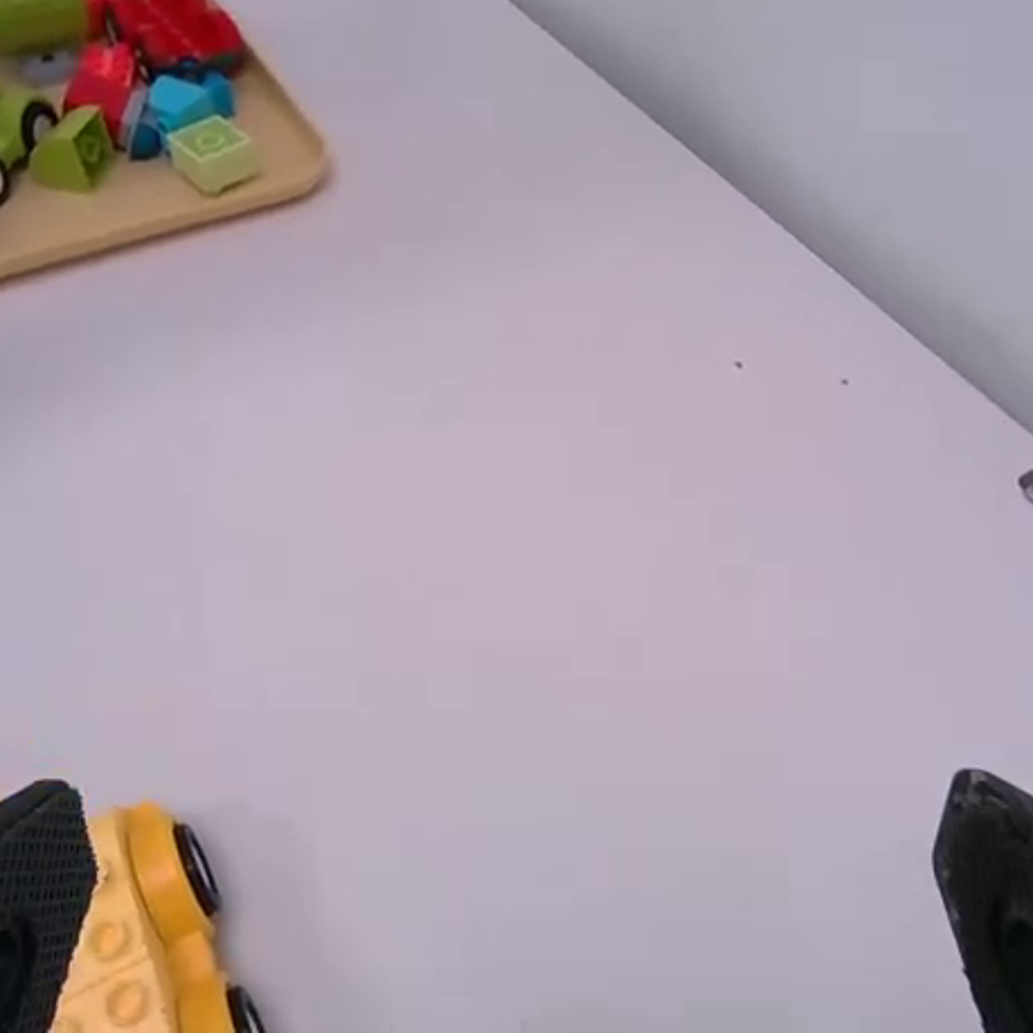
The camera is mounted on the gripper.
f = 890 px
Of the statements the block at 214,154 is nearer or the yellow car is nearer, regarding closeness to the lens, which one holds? the yellow car is nearer
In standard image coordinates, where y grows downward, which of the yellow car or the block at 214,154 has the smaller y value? the block
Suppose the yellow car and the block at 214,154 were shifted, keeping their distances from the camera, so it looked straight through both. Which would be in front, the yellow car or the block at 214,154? the yellow car
